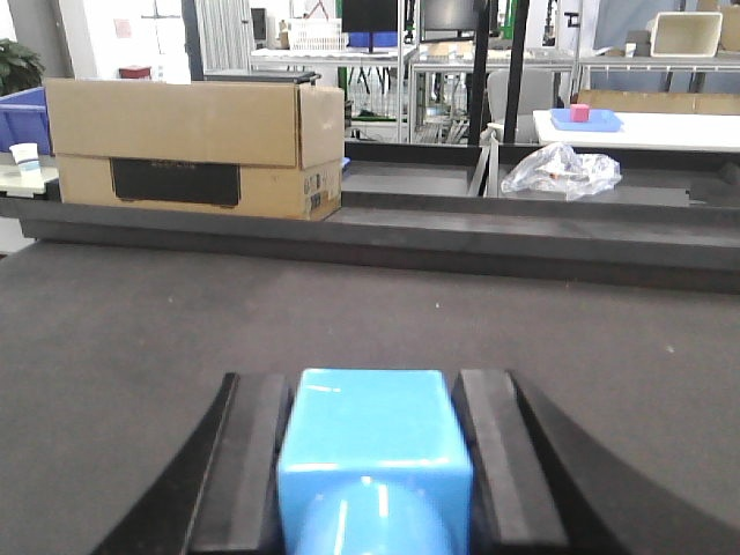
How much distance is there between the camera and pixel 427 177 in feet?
5.299

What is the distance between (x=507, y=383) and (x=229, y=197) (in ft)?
2.999

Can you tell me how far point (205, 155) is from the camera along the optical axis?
951 mm

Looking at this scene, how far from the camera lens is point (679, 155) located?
1.640 meters

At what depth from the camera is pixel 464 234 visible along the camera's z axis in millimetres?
879

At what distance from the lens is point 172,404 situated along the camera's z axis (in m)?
0.639

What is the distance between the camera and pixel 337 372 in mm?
116

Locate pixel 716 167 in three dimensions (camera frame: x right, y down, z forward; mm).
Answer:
(980, -257, 1625)

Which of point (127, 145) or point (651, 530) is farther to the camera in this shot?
point (127, 145)

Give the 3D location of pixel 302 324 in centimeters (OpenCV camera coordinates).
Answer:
(-9.0, 9.1, 78.5)

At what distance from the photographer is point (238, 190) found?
3.171 ft

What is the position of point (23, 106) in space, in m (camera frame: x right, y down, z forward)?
(-0.946, -0.417, 1.590)

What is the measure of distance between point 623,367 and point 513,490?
26.44 inches

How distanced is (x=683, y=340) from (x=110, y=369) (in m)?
0.714

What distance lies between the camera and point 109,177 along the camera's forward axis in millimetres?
1005

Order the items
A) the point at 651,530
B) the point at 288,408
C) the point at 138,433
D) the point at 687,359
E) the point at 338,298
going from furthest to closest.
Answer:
1. the point at 338,298
2. the point at 687,359
3. the point at 138,433
4. the point at 288,408
5. the point at 651,530

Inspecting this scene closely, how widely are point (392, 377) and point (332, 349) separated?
2.055 feet

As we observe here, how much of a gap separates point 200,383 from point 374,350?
0.695 feet

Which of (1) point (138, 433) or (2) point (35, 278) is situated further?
(2) point (35, 278)

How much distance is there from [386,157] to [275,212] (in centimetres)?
87.1

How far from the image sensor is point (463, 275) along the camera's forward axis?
908mm

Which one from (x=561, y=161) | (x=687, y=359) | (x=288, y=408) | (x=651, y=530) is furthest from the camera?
(x=561, y=161)

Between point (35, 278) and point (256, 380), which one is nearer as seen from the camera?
point (256, 380)
